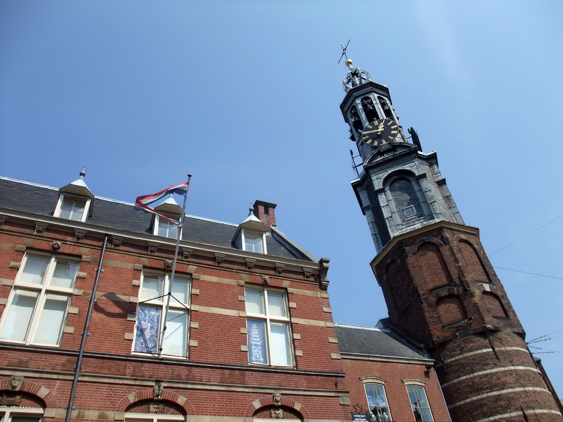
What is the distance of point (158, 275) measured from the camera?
13781 millimetres

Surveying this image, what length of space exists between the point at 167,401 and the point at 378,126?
27655 mm

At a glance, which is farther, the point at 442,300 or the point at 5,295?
the point at 442,300

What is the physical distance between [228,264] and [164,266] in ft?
7.14

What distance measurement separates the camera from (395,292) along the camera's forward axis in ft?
89.5

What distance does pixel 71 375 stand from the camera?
10711 millimetres

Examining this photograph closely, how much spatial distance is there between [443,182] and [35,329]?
85.3ft

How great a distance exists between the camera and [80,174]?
51.1ft

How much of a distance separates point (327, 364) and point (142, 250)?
687cm

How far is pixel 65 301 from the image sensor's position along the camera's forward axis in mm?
12031

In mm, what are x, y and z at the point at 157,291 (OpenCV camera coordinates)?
(-3772, 2450, 13430)

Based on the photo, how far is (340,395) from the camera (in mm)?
13477

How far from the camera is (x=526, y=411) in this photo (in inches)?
754

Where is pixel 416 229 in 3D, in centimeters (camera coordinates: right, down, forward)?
(819, 115, 2680)

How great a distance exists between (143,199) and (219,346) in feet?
17.8

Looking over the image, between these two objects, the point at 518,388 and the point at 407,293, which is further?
the point at 407,293

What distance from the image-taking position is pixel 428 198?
92.7 feet

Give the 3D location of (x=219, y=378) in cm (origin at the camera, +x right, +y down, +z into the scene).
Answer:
(-173, 465, 1222)

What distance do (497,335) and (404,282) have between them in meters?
5.94

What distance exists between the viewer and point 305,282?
15758 millimetres

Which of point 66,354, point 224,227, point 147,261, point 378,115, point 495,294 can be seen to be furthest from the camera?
point 378,115

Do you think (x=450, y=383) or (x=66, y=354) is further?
(x=450, y=383)

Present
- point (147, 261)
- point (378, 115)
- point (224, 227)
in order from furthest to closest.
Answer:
point (378, 115) → point (224, 227) → point (147, 261)
